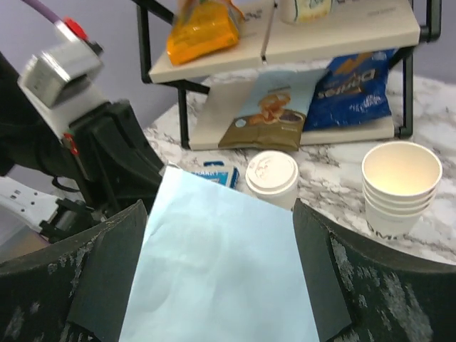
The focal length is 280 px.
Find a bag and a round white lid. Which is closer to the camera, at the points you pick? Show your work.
Bag: at (350, 96), depth ≈ 56.8 cm
Round white lid: at (271, 172), depth ≈ 46.2 cm
Compare the depths: 46.2 < 56.8
Closer: round white lid
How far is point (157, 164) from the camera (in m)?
0.27
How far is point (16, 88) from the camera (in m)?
0.24
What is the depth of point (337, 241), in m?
0.09
